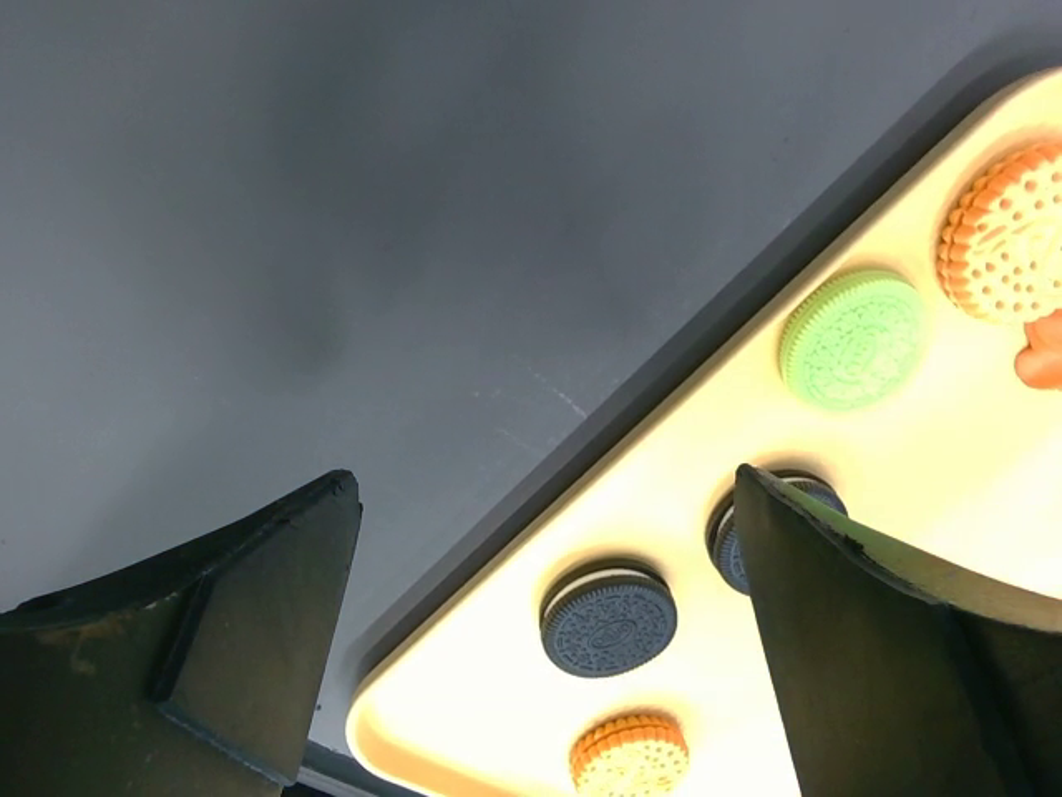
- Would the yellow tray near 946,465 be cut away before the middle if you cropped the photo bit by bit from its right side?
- Yes.
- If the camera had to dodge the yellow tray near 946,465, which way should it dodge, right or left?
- Left.
